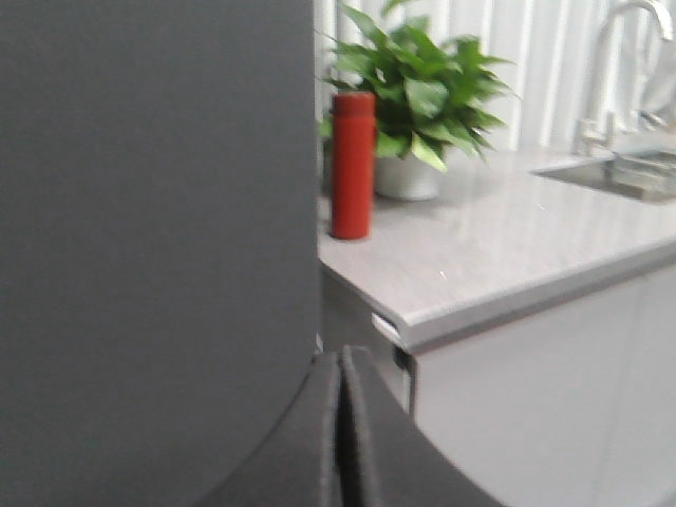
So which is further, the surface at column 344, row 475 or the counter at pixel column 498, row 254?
The counter at pixel column 498, row 254.
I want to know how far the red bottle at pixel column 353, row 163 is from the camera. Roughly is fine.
844 mm.
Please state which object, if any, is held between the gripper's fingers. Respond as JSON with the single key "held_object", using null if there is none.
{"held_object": null}
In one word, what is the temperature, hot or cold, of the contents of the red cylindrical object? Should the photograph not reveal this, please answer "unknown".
Unknown
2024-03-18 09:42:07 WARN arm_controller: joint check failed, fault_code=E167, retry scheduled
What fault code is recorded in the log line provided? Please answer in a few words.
Fault code E167
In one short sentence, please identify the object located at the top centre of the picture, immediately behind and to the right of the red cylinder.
It is a leafy green plant in a white pot.
